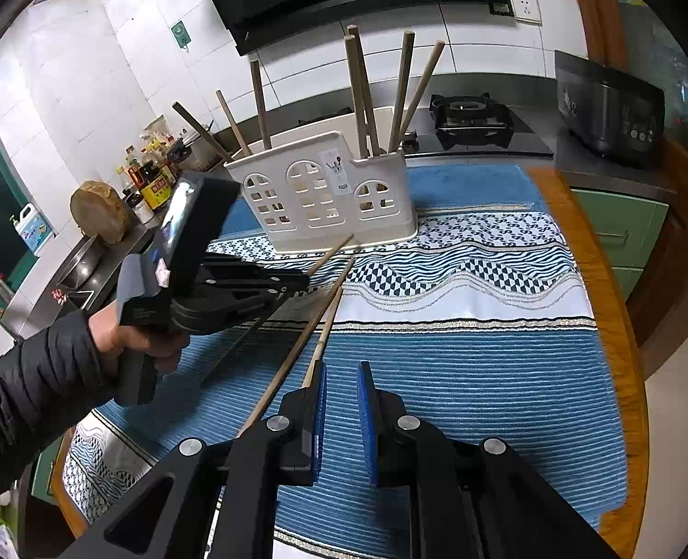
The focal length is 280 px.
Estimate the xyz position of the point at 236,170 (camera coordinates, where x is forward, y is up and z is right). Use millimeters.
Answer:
(286, 125, -119)

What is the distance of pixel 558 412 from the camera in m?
0.145

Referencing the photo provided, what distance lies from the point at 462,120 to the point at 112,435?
0.931m

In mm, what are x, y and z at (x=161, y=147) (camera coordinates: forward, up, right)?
(1006, 628, -829)

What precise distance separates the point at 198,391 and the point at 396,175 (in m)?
0.306

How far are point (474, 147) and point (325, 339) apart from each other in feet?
1.691

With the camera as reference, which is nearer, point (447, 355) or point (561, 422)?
point (561, 422)

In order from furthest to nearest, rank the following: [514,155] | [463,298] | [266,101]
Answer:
1. [266,101]
2. [514,155]
3. [463,298]

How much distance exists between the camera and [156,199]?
87.8 cm

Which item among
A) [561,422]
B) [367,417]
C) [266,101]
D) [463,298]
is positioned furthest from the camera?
[266,101]

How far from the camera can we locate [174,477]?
0.155 ft

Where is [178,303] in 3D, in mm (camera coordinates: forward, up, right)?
(161, -14, -107)

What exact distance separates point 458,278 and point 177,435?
0.329 metres

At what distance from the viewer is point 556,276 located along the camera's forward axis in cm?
22.1

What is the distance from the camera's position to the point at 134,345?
6.65 inches

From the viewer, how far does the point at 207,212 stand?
0.526 ft

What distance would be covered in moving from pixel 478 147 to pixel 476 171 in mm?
167

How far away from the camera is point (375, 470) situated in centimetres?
6.3

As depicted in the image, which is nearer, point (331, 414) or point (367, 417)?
point (367, 417)

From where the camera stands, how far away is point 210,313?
16.9 centimetres

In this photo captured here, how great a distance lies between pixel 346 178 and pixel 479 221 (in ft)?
0.543

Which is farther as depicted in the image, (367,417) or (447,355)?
(447,355)

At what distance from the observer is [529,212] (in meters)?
0.293
